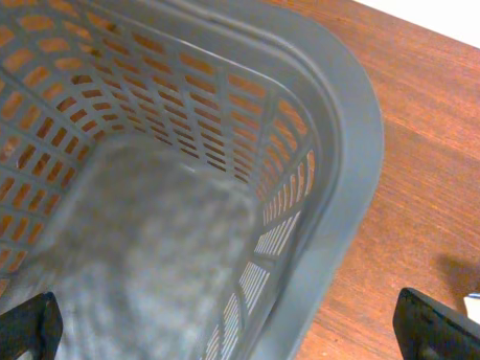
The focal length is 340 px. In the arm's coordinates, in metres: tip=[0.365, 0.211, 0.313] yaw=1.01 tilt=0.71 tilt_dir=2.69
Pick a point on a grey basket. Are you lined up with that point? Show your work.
Grey basket: at (35, 77)
Going straight down, the gripper lands at: (252, 283)
Offset right in the image ≈ -0.197 m
Offset up in the image ≈ 0.184 m
Image right, in the arm's axes = (cos(yaw), sin(yaw)) = (cos(1.01), sin(1.01)) = (0.532, 0.847)
Image up, in the arm's axes = (-sin(yaw), cos(yaw)) = (-0.847, 0.532)
Move = offset right × image right + offset up × image up = -0.197 × (0.532, 0.847) + 0.184 × (-0.847, 0.532) = (-0.261, -0.069) m
Target = tip + move = (0.365, 0.211) + (-0.261, -0.069) = (0.104, 0.142) m
Distance to move = √((-0.261)² + (-0.069)²) = 0.270 m
Lined up (within 0.02 m)? 0.270 ≥ 0.02, so no
